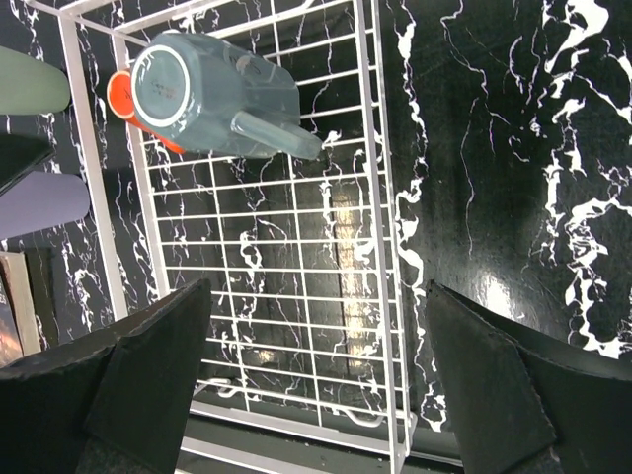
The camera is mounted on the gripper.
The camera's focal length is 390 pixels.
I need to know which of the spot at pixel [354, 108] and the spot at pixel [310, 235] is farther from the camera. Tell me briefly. It would be the spot at pixel [310, 235].
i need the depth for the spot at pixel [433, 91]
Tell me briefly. Looks like 32.0 centimetres.
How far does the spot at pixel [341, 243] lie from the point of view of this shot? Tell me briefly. It's about 37.7 centimetres away.
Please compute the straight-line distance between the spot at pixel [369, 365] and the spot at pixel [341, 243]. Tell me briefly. The distance is about 12.7 centimetres.
